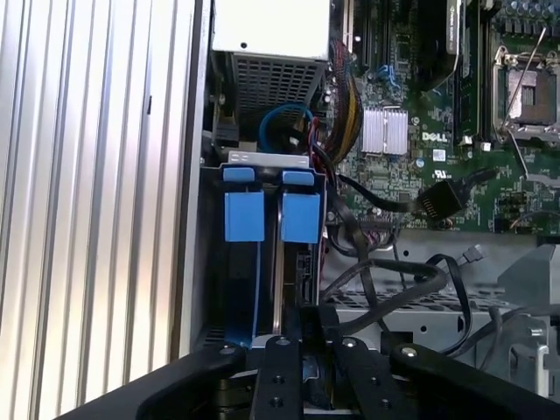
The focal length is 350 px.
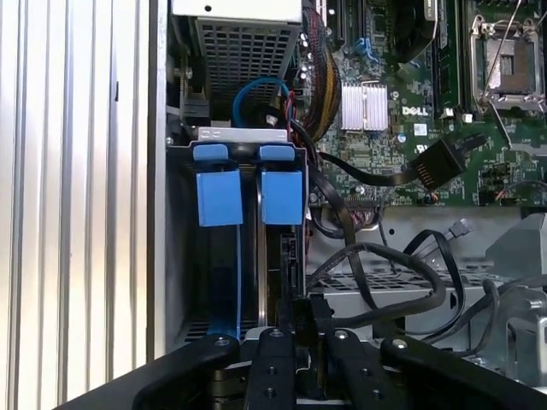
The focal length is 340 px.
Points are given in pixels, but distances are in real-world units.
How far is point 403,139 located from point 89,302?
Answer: 32.5 centimeters.
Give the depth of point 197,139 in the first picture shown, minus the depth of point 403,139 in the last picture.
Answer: -14.0 centimeters.
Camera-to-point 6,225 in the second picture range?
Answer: 29.6 centimeters.
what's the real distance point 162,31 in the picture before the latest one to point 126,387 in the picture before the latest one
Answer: 35.7 centimeters.
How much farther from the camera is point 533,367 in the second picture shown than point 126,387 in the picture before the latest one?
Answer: 9.5 centimeters.
